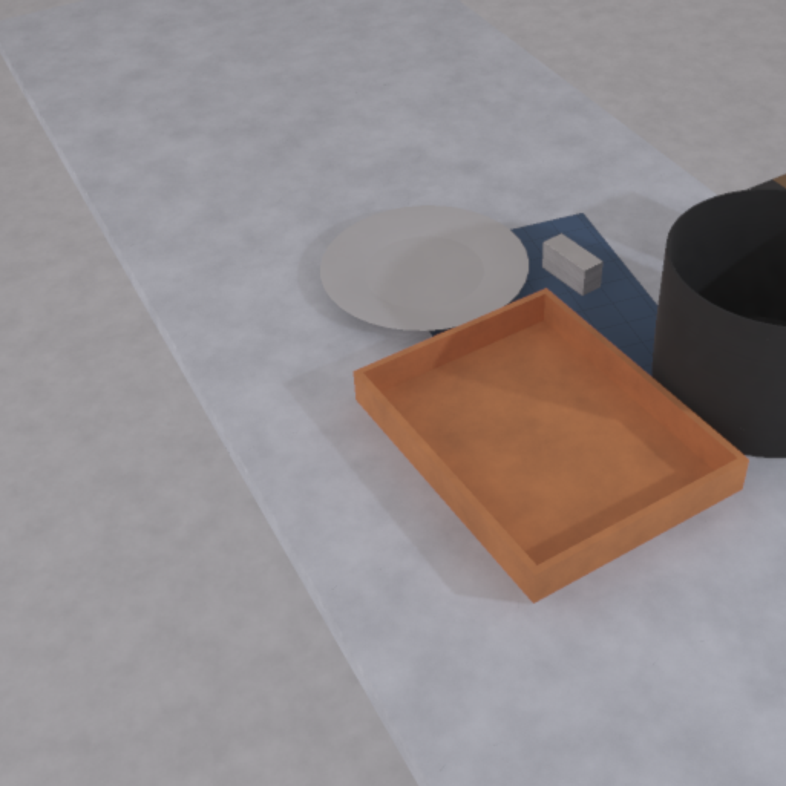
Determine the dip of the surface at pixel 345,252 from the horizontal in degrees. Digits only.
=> 9
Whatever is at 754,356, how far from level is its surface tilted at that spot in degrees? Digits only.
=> 90
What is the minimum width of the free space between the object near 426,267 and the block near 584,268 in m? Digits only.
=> 0.018
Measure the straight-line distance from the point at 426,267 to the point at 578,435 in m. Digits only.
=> 0.325
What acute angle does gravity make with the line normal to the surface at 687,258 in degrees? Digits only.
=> 90
